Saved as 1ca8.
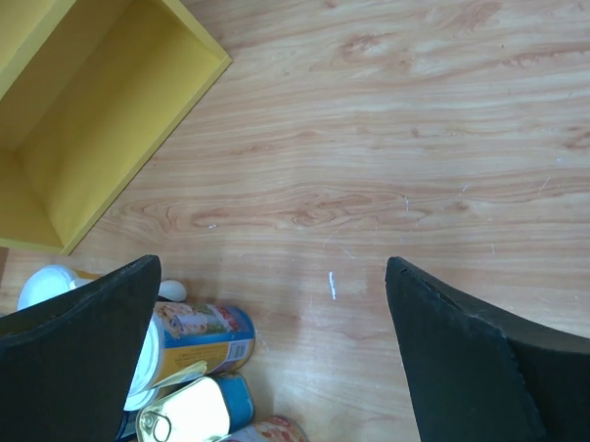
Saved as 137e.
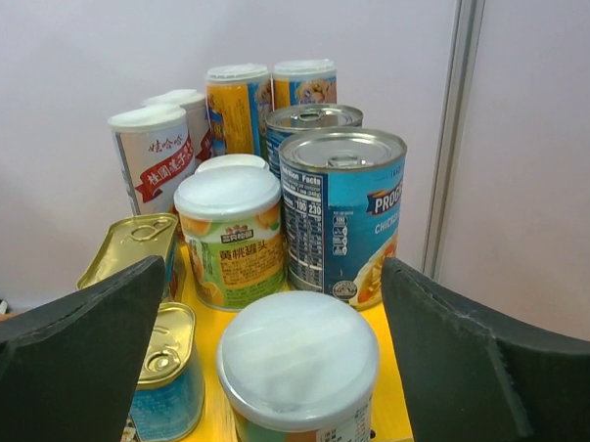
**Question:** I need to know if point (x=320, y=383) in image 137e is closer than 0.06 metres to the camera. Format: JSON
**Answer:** {"value": false}

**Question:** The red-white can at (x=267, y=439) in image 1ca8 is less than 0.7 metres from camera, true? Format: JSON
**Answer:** {"value": true}

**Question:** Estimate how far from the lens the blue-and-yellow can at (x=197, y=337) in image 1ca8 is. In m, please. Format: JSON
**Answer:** {"value_m": 0.297}

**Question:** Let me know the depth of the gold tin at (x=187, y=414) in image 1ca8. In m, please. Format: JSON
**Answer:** {"value_m": 0.337}

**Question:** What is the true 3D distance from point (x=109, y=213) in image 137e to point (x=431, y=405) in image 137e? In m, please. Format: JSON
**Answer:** {"value_m": 0.757}

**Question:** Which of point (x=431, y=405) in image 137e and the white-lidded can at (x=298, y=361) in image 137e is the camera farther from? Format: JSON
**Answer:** {"value": "white-lidded can at (x=298, y=361) in image 137e"}

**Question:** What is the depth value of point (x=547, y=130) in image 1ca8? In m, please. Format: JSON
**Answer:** {"value_m": 0.321}

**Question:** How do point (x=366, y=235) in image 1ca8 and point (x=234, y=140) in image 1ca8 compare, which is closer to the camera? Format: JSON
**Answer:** {"value": "point (x=366, y=235) in image 1ca8"}

